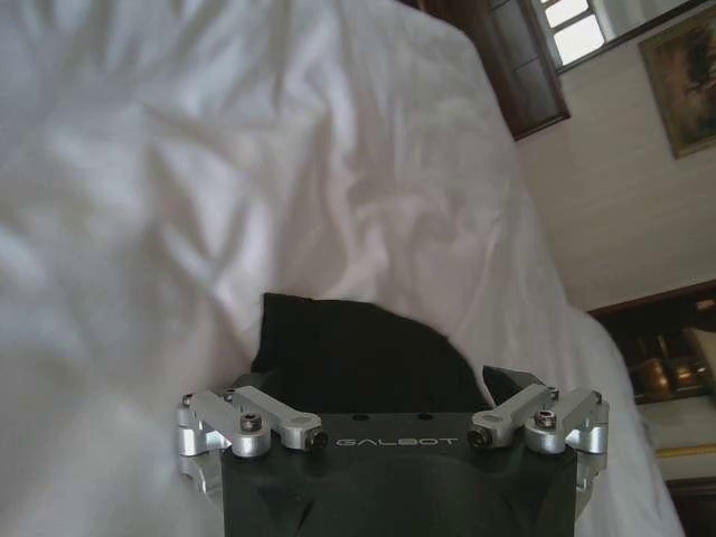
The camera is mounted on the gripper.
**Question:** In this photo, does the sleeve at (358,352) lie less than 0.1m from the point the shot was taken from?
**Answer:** No

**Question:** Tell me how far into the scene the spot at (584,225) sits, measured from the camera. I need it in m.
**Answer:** 3.349m

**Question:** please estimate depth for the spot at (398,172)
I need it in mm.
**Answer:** 424mm

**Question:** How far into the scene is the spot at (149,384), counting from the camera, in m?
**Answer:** 0.150m

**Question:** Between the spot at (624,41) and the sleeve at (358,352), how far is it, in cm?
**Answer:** 341.5cm

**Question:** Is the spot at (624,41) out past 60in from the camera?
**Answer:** Yes

